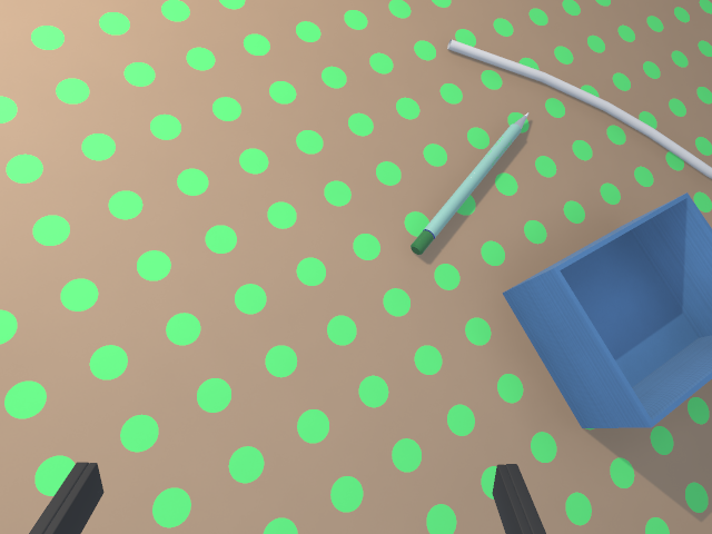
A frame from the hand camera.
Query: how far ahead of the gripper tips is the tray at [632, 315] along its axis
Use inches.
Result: Close to 7.0 in.
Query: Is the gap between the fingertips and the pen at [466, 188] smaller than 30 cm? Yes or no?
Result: Yes.
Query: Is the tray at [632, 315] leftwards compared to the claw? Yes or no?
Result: No.
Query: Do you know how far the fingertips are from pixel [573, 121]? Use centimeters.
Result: That's about 31.9 cm.
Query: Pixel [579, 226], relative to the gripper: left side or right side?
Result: That's right.
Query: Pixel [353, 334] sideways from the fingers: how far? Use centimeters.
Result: Just about 1.5 cm to the right.
